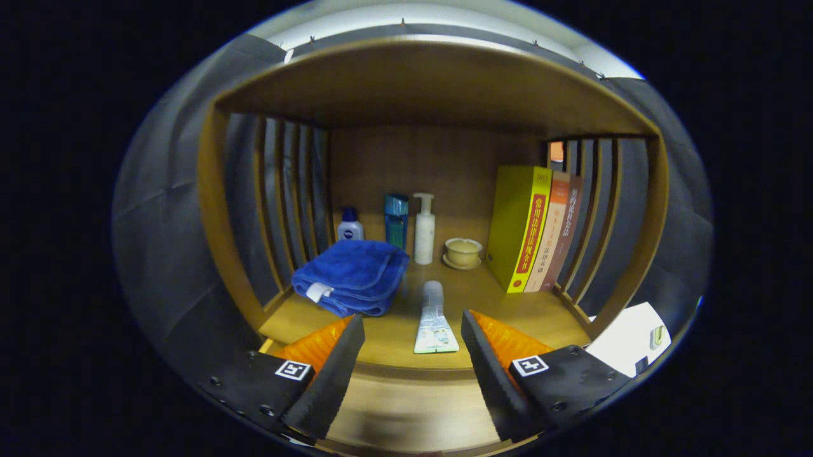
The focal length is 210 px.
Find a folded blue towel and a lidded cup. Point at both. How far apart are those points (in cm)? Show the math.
Folded blue towel: pixel (352, 276), depth: about 32.7 cm
Lidded cup: pixel (463, 252), depth: about 45.4 cm
Difference in the image plane: about 21.6 cm
Depth difference = 45.4 - 32.7 = 12.7 cm
Total distance = sqrt(difference in the image plane^2 + depth difference^2) = sqrt(21.6^2 + 12.7^2) = 25.1 cm
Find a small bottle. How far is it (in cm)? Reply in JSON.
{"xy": [350, 225], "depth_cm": 49.8}
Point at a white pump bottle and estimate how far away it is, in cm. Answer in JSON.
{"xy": [424, 228], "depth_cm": 48.5}
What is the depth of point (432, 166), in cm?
47.2
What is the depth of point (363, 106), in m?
0.287
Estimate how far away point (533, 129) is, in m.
0.329
